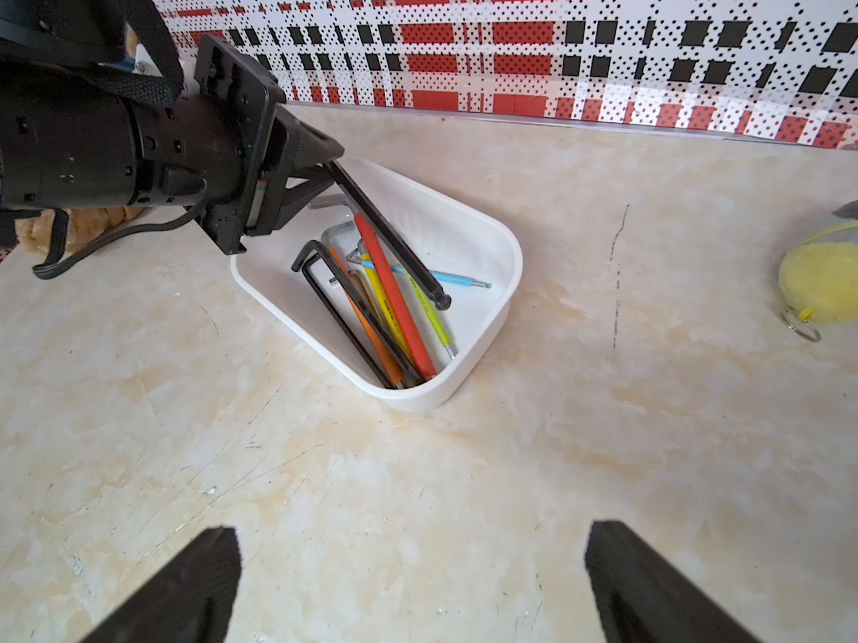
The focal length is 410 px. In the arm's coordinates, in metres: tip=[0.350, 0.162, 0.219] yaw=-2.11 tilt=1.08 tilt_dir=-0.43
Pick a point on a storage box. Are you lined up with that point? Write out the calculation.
Storage box: pixel (427, 399)
Going straight down, the gripper lands at: (470, 605)
Error right in the picture ≈ -0.020 m
Error up in the picture ≈ 0.121 m
Picture right, in the arm's axes = (cos(yaw), sin(yaw)) = (cos(-2.11), sin(-2.11)) = (-0.513, -0.858)
Picture up, in the arm's axes = (-sin(yaw), cos(yaw)) = (0.858, -0.513)
Move = error right × picture right + error up × picture up = -0.020 × (-0.513, -0.858) + 0.121 × (0.858, -0.513) = (0.114, -0.045) m
Goal = tip + move = (0.350, 0.162) + (0.114, -0.045) = (0.464, 0.117) m
Distance to move = √(0.114² + (-0.045)²) = 0.123 m
Lined up (within 0.02 m)? 0.123 ≥ 0.02, so no
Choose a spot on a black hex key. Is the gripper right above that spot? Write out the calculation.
Black hex key: pixel (393, 235)
Going straight down, the gripper lands at: (470, 605)
Error right in the picture ≈ -0.035 m
Error up in the picture ≈ 0.219 m
Picture right, in the arm's axes = (cos(yaw), sin(yaw)) = (cos(-2.11), sin(-2.11)) = (-0.513, -0.858)
Picture up, in the arm's axes = (-sin(yaw), cos(yaw)) = (0.858, -0.513)
Move = error right × picture right + error up × picture up = -0.035 × (-0.513, -0.858) + 0.219 × (0.858, -0.513) = (0.206, -0.082) m
Goal = tip + move = (0.350, 0.162) + (0.206, -0.082) = (0.556, 0.080) m
Distance to move = √(0.206² + (-0.082)²) = 0.222 m
Lined up (within 0.02 m)? 0.222 ≥ 0.02, so no
